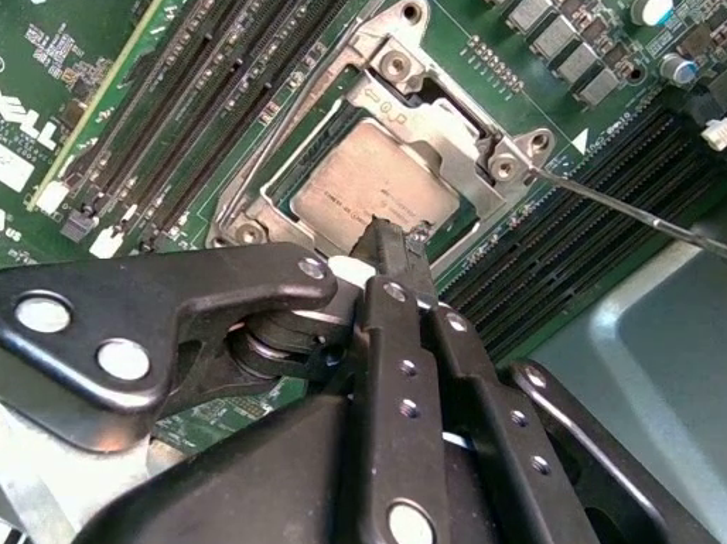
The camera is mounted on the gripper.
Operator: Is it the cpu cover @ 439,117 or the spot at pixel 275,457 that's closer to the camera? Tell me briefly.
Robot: The spot at pixel 275,457, by the look of it.
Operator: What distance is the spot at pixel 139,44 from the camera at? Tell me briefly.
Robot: About 5.2 inches from the camera.
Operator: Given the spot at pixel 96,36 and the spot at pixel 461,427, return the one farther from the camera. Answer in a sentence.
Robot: The spot at pixel 96,36 is further.
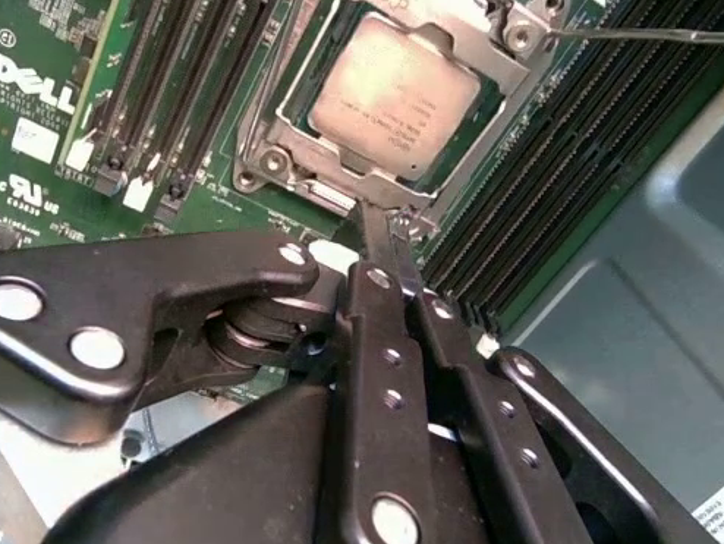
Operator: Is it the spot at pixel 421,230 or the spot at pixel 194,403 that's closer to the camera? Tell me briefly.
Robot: The spot at pixel 421,230, by the look of it.
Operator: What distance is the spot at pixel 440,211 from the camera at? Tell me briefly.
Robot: About 8.1 inches from the camera.
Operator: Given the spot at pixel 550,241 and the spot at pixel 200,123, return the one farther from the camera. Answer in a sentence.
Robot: The spot at pixel 550,241 is further.
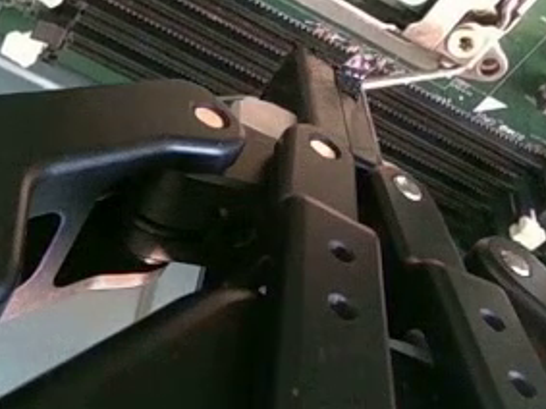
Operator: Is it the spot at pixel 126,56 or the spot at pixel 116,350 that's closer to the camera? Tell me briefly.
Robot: The spot at pixel 116,350, by the look of it.
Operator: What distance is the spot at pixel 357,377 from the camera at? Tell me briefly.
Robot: About 3.0 inches from the camera.
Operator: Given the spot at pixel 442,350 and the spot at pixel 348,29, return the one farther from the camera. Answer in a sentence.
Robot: The spot at pixel 348,29 is further.
